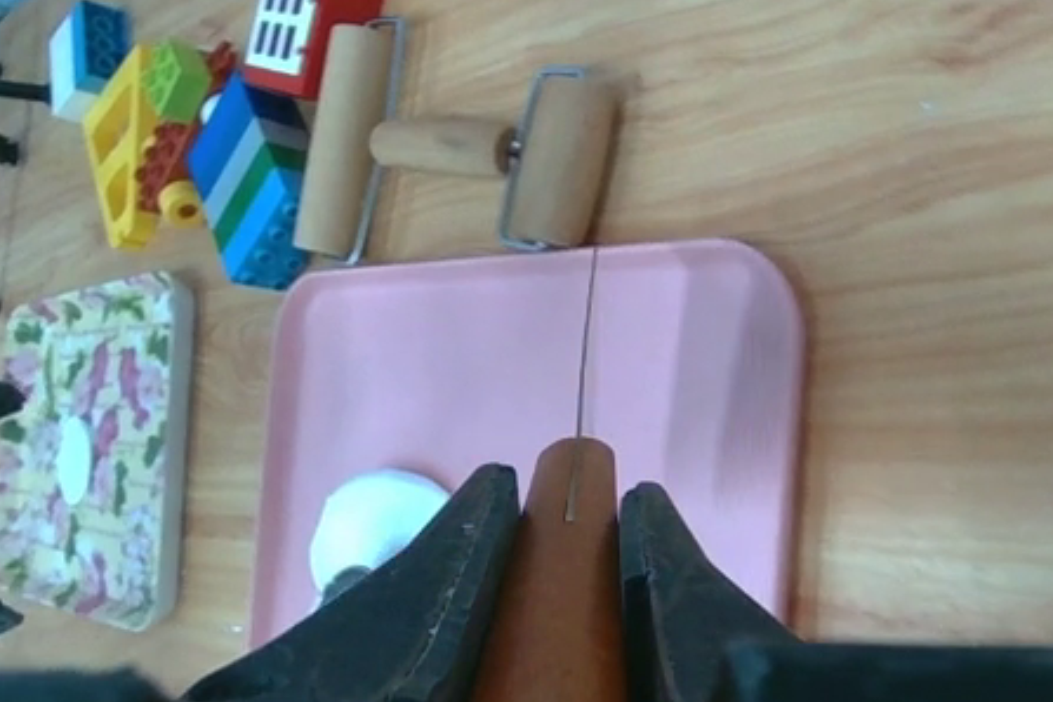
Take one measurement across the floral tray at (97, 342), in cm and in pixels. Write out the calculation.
Actual size ~ 21.9 cm
Edge pixels: (79, 612), (99, 285)
Apparent size = sqrt((99 - 79)**2 + (612 - 285)**2) = 328 px
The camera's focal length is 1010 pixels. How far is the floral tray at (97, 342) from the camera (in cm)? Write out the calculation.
Depth = focal length * actual size / apparent size = 1010 * 21.9 / 328 = 67.4 cm
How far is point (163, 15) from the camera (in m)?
0.676
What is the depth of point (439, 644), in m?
0.085
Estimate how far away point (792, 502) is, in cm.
31.3
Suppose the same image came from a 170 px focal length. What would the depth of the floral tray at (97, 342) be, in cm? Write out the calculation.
Depth = focal length * actual size / apparent size = 170 * 21.9 / 328 = 11.4 cm
